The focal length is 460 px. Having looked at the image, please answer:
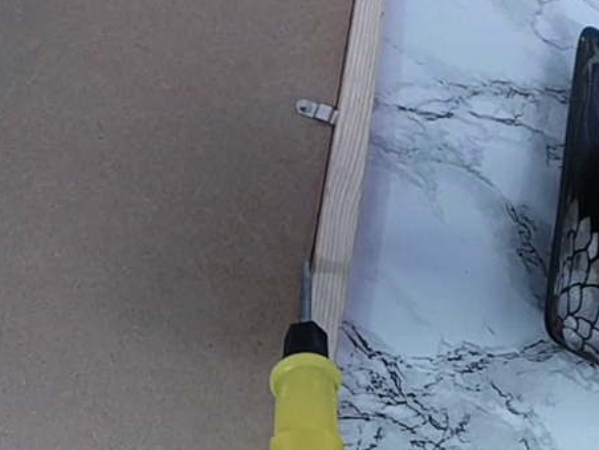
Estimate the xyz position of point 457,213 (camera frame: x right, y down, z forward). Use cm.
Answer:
(7.6, -0.6, 21.1)

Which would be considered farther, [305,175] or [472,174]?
[472,174]

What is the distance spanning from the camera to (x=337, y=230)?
18.5 centimetres

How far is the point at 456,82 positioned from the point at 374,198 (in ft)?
0.271

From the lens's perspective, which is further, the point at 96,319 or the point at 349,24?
the point at 349,24

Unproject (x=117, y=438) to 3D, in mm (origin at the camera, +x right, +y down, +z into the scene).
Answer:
(-74, 86, 162)

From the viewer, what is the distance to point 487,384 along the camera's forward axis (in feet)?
0.643

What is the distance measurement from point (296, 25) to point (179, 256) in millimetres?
121

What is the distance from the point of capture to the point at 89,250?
0.176 m

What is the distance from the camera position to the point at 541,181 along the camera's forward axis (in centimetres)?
22.1

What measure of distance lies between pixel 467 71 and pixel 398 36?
0.137ft

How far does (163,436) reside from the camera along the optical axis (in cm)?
16.4

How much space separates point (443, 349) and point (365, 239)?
0.062 meters

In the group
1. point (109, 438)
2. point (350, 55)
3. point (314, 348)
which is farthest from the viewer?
point (350, 55)

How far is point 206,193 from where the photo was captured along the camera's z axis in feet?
0.610

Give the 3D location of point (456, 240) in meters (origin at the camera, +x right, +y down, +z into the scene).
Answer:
(0.074, 0.007, 0.208)

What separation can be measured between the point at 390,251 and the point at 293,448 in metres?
0.128

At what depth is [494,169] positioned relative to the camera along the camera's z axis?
21.9cm

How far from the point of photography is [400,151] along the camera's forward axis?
214 millimetres

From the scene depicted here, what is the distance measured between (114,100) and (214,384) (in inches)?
5.13

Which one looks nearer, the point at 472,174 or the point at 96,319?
the point at 96,319

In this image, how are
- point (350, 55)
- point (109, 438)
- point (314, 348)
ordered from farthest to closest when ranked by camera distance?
point (350, 55) → point (109, 438) → point (314, 348)

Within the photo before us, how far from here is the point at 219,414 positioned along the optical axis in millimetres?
169
